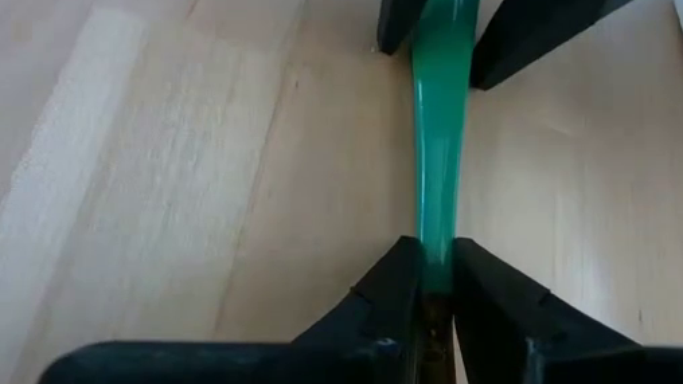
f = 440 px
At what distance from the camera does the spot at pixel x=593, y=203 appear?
12 cm
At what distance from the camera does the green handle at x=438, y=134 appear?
10 cm
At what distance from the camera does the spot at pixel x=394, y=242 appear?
10 cm
